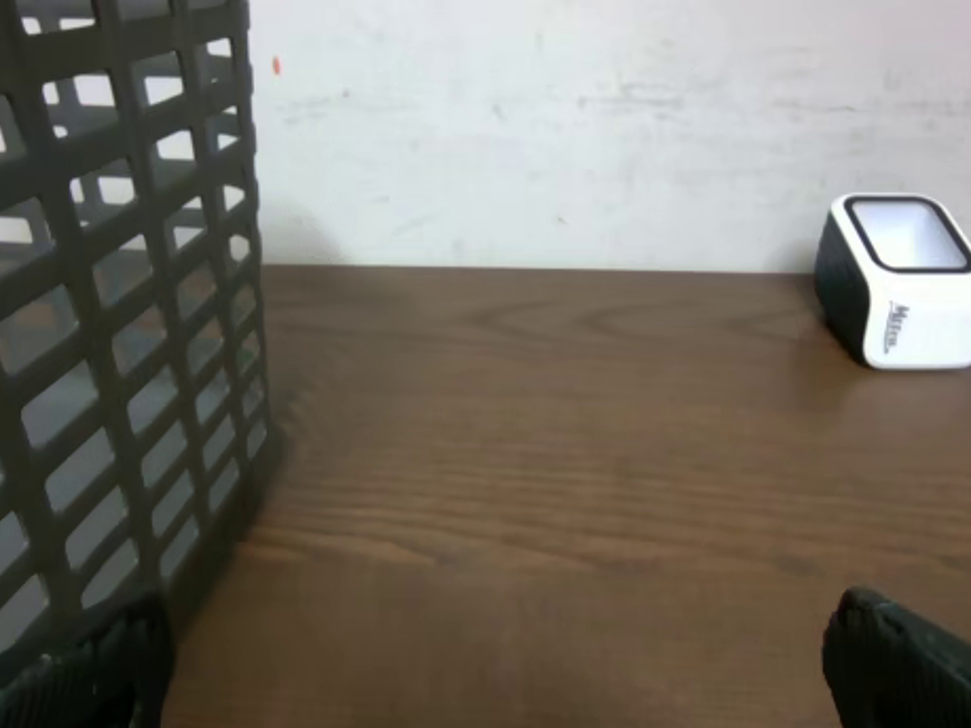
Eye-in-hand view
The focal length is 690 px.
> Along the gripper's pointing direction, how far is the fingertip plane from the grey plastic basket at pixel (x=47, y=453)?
It's 8.4 cm.
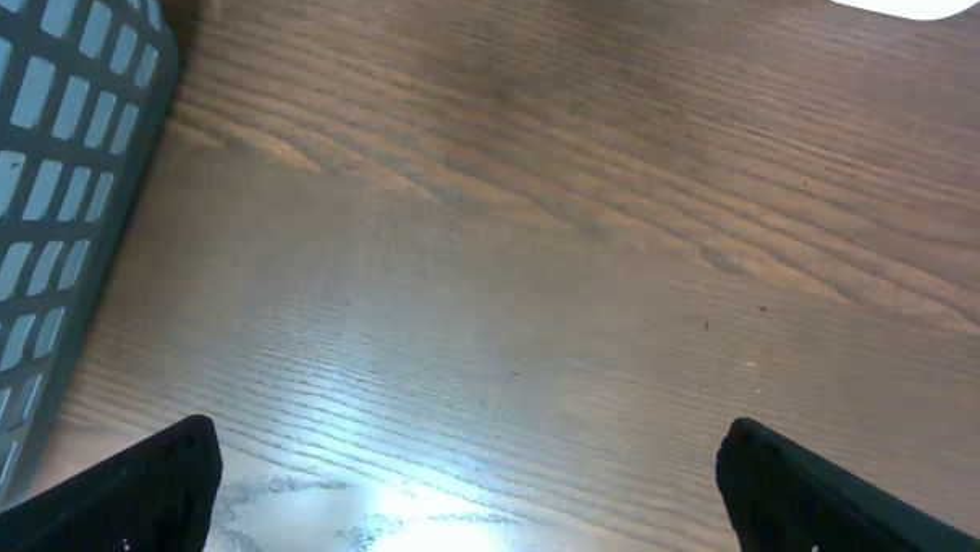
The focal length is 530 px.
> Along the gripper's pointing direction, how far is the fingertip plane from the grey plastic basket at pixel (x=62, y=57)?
It's 14.6 cm.
